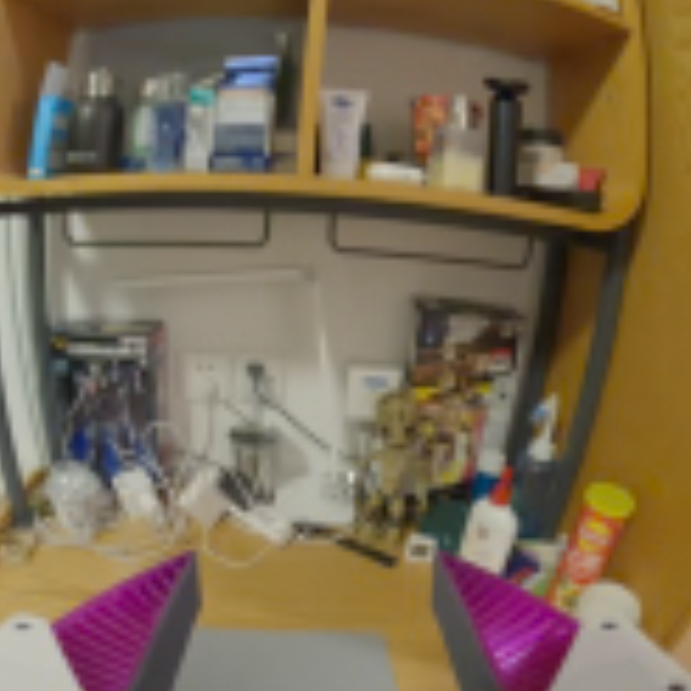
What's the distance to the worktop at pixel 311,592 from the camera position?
Approx. 638 mm.
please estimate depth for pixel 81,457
Approx. 774 mm.
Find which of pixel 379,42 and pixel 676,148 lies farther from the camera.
Pixel 379,42.
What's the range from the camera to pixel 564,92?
Approx. 628 mm.
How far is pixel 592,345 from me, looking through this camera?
Approx. 648 mm.
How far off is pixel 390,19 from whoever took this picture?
Approx. 600 mm.
